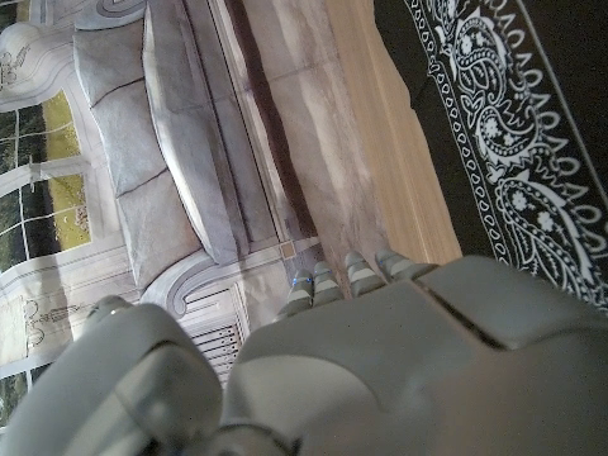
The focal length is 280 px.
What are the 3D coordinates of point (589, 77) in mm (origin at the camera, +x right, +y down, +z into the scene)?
(112, -54, 124)

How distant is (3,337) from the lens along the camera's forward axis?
1.695 feet

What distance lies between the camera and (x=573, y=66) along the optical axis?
12.8cm

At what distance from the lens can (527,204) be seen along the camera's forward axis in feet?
0.577

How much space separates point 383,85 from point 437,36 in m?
0.143

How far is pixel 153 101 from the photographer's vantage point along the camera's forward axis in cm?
54.4

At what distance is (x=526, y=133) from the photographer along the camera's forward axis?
165mm

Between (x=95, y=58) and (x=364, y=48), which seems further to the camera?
(x=95, y=58)

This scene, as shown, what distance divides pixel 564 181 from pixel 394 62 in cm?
20.1

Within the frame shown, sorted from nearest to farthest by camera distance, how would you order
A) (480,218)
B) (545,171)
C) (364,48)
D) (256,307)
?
(545,171), (480,218), (364,48), (256,307)

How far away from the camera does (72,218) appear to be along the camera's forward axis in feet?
1.775

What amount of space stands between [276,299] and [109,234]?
37.1 cm

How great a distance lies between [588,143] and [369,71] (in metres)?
0.322

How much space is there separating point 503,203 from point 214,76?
0.553 metres

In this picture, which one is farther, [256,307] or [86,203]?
[86,203]

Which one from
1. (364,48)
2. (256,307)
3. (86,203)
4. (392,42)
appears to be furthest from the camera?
(86,203)

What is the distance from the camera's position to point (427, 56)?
0.791ft

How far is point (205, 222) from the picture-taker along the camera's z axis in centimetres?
51.0

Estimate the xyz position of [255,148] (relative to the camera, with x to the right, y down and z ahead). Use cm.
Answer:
(-9.5, -13.8, 53.3)

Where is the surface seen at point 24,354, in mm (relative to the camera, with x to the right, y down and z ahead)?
(-539, 224, 489)

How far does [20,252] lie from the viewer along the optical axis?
20.27 inches

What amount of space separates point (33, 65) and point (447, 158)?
88.1 cm

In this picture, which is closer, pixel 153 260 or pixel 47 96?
pixel 153 260
